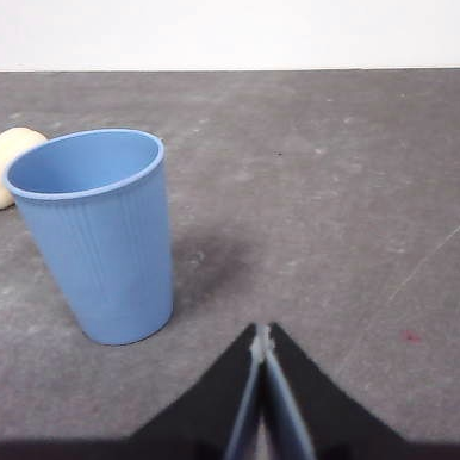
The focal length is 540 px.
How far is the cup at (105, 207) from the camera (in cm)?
31.5
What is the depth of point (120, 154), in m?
0.315
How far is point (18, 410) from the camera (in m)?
0.278
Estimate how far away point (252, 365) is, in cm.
9.8
